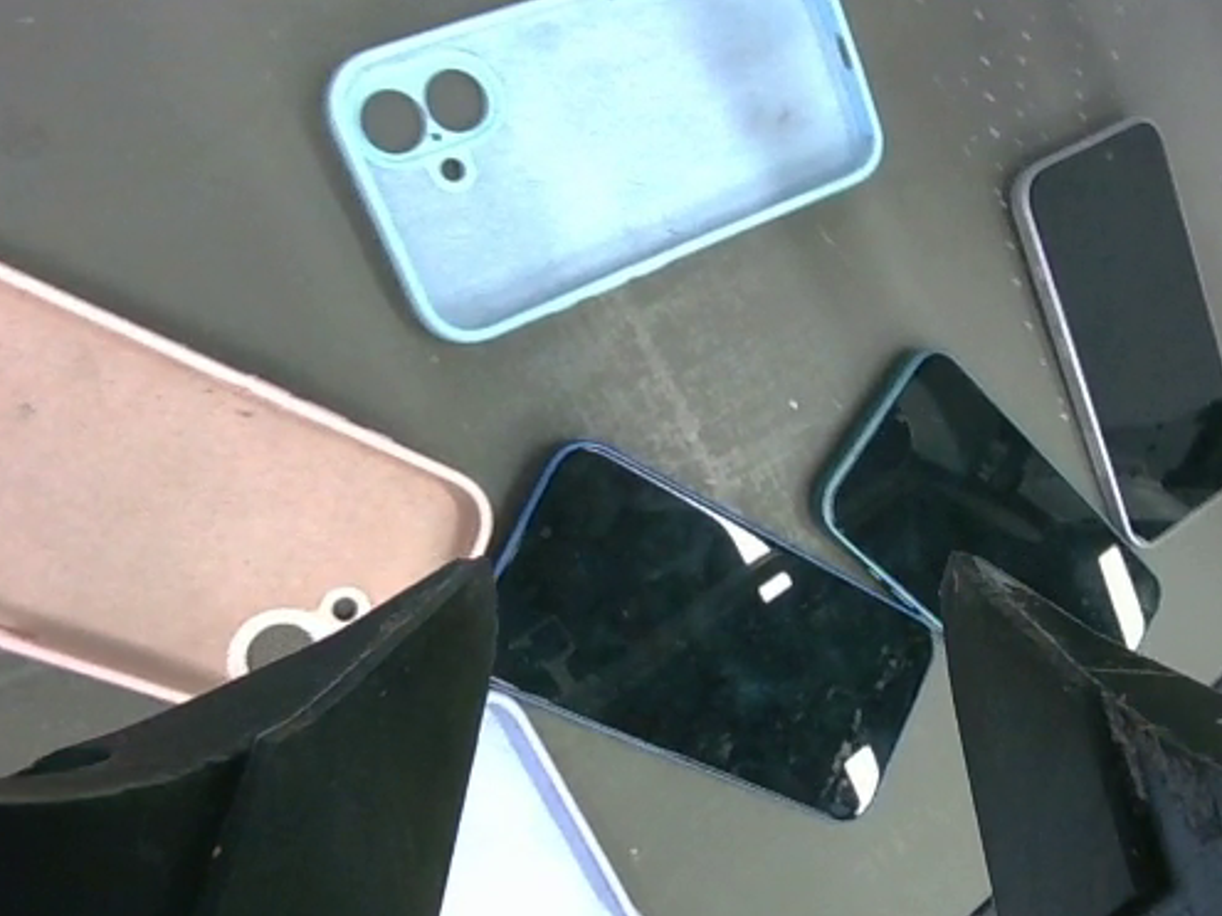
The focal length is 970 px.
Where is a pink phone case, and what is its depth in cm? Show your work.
Pixel: (129, 507)
Edge pixels: (69, 667), (208, 358)
Size in pixels = √((208 - 69)² + (667 - 358)²) = 339 px
Physical size ≈ 7.6 cm
Depth = focal length · physical size / size in pixels = 970 · 7.6 / 339 = 21.7 cm
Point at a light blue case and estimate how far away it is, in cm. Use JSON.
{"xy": [682, 99], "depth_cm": 27.8}
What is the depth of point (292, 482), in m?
0.237
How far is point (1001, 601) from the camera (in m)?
0.122
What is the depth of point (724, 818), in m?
0.295
